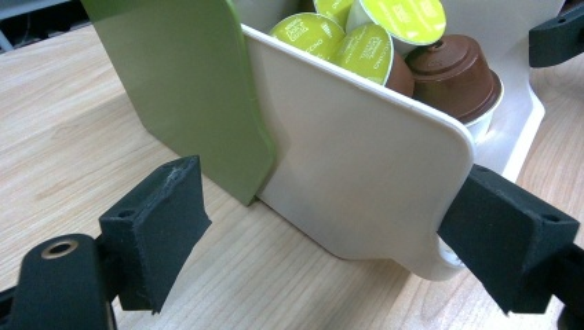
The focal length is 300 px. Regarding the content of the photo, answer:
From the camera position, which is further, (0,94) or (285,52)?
(0,94)

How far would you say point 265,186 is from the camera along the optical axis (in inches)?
6.54

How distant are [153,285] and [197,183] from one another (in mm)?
32

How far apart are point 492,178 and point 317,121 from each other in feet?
0.16

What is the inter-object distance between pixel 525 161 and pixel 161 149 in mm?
265

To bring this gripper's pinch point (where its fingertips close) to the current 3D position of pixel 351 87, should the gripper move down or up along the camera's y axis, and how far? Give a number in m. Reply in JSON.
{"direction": "up", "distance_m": 0.027}

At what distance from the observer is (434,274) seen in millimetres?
101

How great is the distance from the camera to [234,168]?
6.44 inches

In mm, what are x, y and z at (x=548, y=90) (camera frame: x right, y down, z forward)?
(230, -68, 266)

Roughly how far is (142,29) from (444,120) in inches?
5.44

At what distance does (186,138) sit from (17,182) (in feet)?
0.43

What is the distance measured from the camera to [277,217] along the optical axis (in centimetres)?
18.3

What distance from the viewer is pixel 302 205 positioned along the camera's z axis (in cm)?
14.8

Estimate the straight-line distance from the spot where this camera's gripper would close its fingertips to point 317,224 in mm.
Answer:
45

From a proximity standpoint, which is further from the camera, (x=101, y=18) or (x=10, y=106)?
(x=10, y=106)

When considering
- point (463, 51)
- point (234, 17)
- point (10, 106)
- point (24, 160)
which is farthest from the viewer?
point (10, 106)

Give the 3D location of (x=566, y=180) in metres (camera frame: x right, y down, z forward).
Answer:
(0.184, 0.010, 0.199)

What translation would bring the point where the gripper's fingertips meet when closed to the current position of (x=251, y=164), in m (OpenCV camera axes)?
(-0.030, -0.008, 0.034)

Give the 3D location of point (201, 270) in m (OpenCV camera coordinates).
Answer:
(-0.049, 0.057, 0.163)

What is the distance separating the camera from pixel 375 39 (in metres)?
0.14

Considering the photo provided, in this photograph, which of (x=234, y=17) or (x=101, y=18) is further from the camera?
(x=101, y=18)

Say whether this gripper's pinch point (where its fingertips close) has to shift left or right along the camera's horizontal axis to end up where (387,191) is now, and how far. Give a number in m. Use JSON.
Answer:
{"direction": "right", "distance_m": 0.019}

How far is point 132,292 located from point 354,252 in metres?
0.10

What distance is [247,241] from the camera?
0.17m

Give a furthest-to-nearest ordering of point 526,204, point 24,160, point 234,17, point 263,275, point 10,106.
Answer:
point 10,106 → point 24,160 → point 263,275 → point 234,17 → point 526,204

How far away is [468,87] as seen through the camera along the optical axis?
0.463 feet

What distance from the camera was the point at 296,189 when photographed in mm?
143
